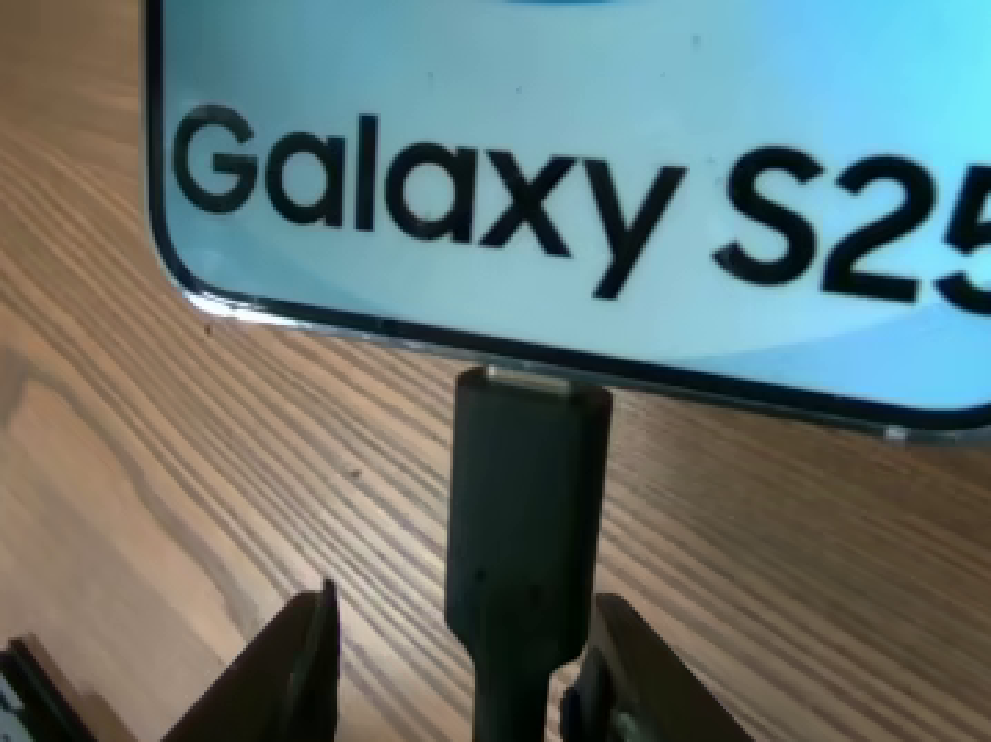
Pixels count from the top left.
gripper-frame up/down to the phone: up 59 mm
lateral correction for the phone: right
